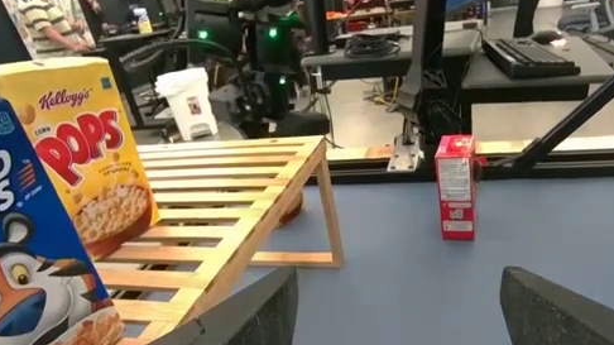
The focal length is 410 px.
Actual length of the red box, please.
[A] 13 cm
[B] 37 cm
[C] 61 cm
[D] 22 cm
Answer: [A] 13 cm
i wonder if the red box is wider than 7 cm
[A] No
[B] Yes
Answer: [A] No
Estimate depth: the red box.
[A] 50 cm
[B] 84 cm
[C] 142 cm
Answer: [A] 50 cm
